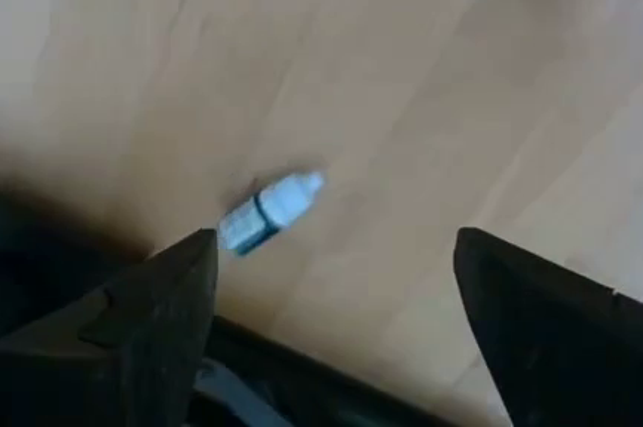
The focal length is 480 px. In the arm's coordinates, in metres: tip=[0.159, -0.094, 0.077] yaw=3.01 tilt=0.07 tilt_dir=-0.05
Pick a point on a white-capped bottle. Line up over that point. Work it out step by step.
White-capped bottle: at (281, 202)
Spot straight below the gripper: (318, 139)
Error right in the image ≈ -0.014 m
Error up in the image ≈ -0.022 m
Image right, in the arm's axes = (cos(yaw), sin(yaw)) = (cos(3.01), sin(3.01)) = (-0.991, 0.131)
Image up, in the arm's axes = (-sin(yaw), cos(yaw)) = (-0.131, -0.991)
Move = error right × image right + error up × image up = -0.014 × (-0.991, 0.131) + (-0.022) × (-0.131, -0.991) = (0.017, 0.020) m
Goal = tip + move = (0.159, -0.094) + (0.017, 0.020) = (0.176, -0.074) m
Length of the move = √(0.017² + 0.020²) = 0.026 m
Lined up already (within 0.02 m)? 0.026 ≥ 0.02, so no
